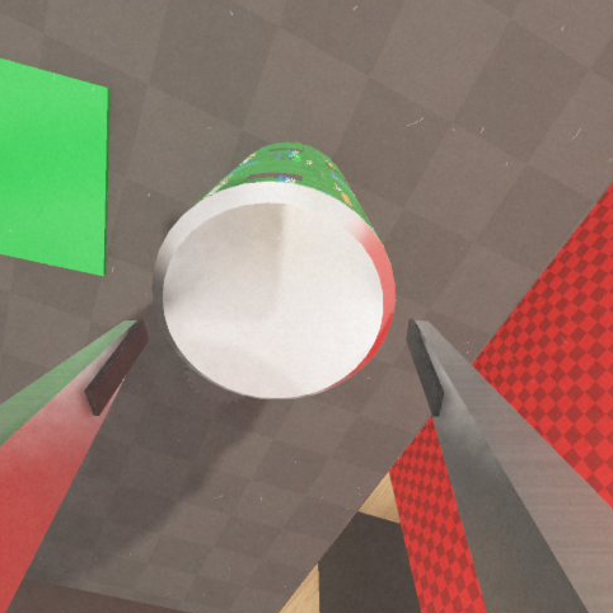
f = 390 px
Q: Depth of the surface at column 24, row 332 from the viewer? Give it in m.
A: 0.248 meters
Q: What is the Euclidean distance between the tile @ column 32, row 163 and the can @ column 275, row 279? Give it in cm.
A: 17.7 centimeters
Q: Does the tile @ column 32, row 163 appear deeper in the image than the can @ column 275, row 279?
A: yep
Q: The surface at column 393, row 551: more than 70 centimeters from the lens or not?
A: yep
